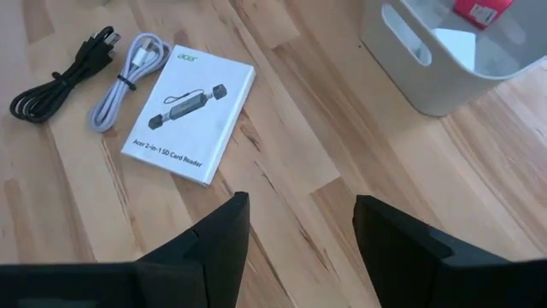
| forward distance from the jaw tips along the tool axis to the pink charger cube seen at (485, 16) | 7.5 inches |
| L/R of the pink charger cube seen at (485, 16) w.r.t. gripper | right |
